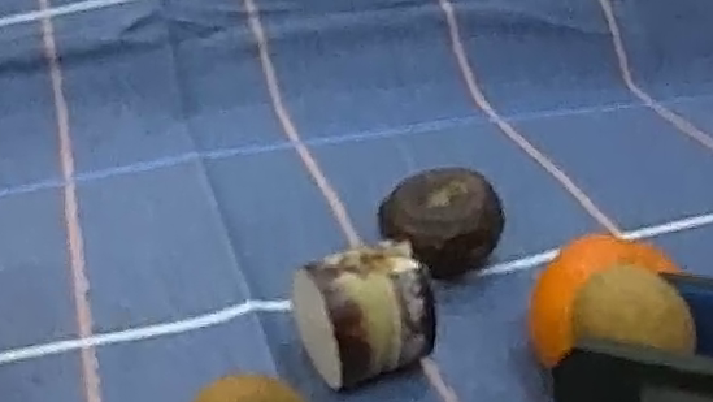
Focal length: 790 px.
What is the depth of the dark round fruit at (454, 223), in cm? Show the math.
True size ≈ 3.6 cm
Endpoints: (402, 180), (492, 254)
Apparent size = √((492 - 402)² + (254 - 180)²) = 117 px
Distance from the camera = focal length · true size / apparent size = 790 · 3.6 / 117 = 24.3 cm
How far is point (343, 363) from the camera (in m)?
0.19
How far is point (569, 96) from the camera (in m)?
0.34
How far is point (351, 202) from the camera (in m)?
0.27
